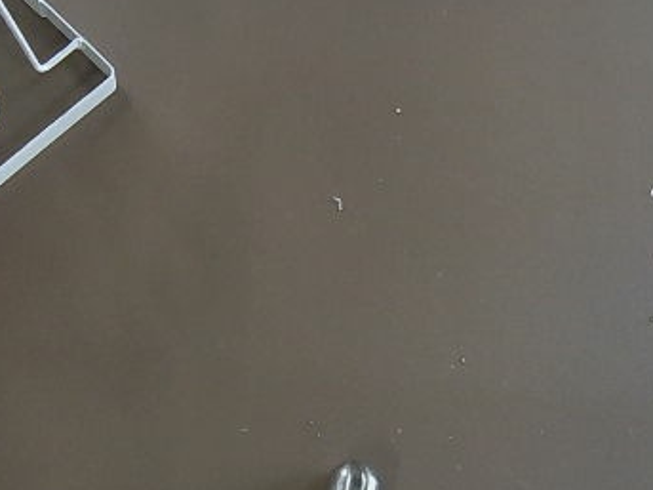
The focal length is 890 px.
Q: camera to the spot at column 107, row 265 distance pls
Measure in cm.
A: 42.8cm
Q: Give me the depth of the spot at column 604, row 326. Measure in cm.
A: 46.2cm
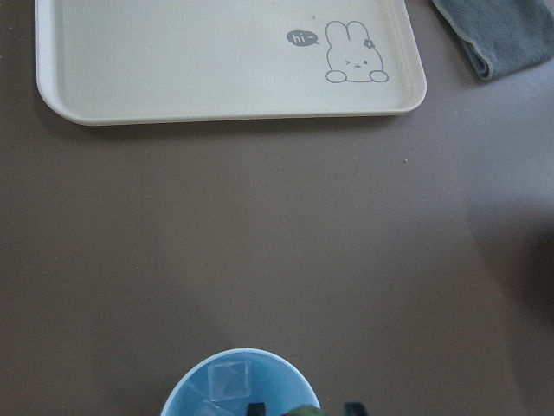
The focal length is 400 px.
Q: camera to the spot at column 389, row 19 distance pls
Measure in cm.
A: 37.7cm
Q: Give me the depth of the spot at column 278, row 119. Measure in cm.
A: 32.3cm
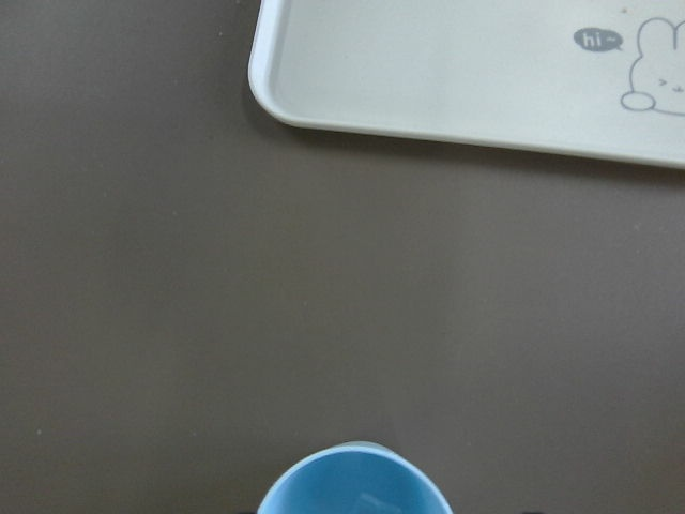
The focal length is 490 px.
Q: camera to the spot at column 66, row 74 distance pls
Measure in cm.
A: 31.2cm
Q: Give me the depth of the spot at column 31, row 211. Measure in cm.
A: 29.5cm
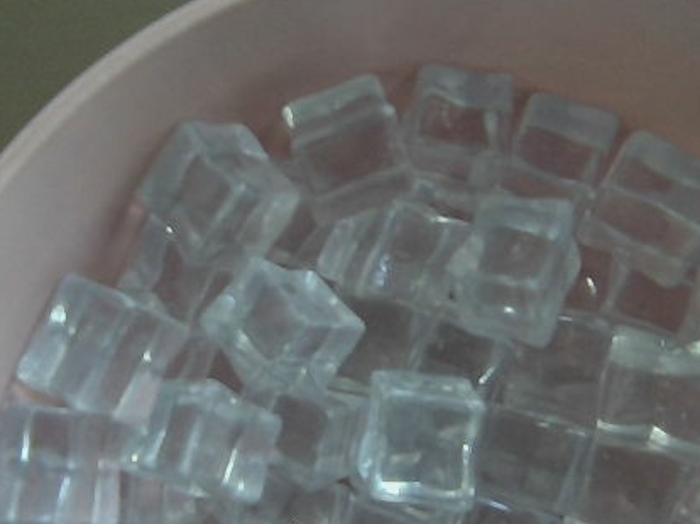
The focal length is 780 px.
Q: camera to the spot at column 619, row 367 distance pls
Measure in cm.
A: 17.7cm
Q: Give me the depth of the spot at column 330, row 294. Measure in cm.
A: 16.8cm
